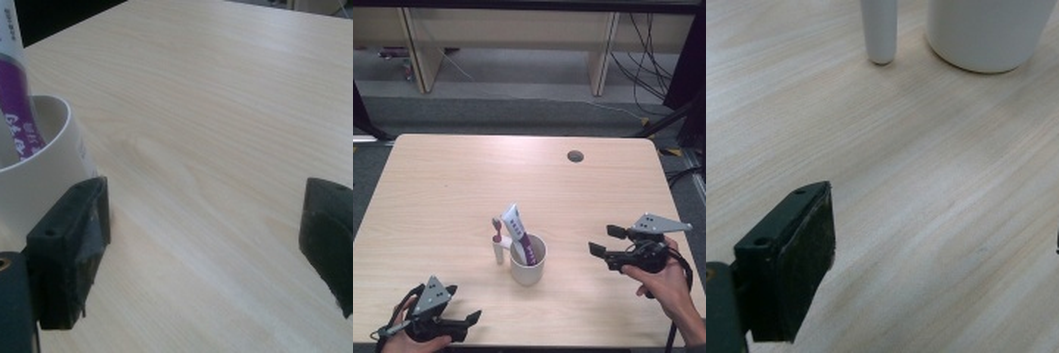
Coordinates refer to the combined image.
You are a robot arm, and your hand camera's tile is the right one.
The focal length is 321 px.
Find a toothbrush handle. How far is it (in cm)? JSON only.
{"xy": [878, 28], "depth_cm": 16.9}
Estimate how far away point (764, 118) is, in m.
0.161
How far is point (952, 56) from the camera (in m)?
0.189
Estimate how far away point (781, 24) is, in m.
0.205
